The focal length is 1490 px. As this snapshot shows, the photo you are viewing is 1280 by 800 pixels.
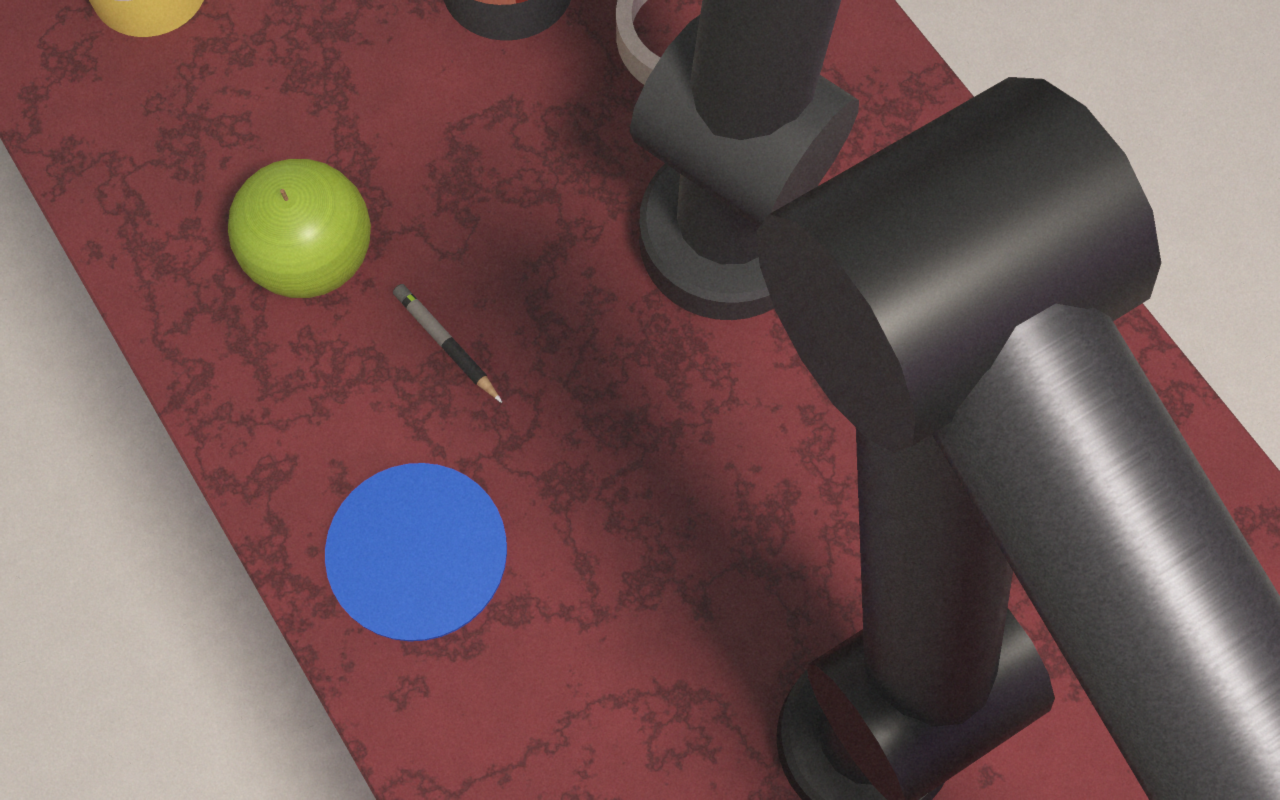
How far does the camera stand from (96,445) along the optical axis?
1.54 m

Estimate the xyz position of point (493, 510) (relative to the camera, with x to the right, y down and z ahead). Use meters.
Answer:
(-0.084, 0.064, 0.856)

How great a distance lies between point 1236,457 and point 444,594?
469 mm

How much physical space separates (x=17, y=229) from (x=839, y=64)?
3.426ft

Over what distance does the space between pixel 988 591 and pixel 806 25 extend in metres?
0.28

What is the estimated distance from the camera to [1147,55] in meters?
1.71

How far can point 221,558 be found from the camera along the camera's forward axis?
1.50 meters

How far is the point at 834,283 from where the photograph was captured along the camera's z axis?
36.4 centimetres

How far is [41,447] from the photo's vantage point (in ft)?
5.05

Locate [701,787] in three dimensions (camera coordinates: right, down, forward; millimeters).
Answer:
(34, 211, 809)

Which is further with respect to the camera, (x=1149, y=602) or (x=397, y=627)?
(x=397, y=627)

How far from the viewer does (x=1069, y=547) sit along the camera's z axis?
0.37 metres

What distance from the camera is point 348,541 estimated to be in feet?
2.79

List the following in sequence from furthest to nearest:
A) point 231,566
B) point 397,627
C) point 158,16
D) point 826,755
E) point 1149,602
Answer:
point 231,566 → point 158,16 → point 397,627 → point 826,755 → point 1149,602

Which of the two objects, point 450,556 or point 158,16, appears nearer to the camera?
point 450,556

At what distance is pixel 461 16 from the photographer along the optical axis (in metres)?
0.96

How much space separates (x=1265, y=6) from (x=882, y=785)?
141.2 cm
